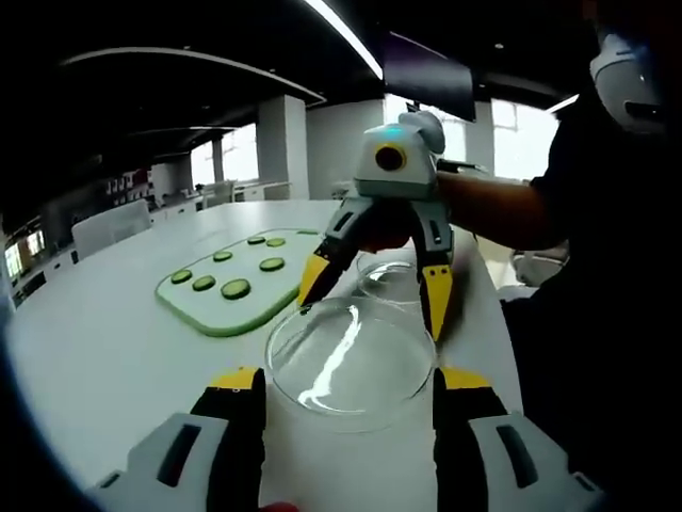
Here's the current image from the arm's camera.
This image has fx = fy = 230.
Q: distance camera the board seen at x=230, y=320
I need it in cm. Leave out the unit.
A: 17.0
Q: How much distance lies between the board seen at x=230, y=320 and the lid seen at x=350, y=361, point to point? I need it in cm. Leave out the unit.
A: 10.8
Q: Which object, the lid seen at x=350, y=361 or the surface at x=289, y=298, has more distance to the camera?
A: surface at x=289, y=298
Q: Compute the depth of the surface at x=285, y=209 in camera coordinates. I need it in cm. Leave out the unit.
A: 72.0
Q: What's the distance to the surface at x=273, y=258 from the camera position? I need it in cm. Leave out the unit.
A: 28.7
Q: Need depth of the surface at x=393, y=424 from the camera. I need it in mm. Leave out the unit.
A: 95
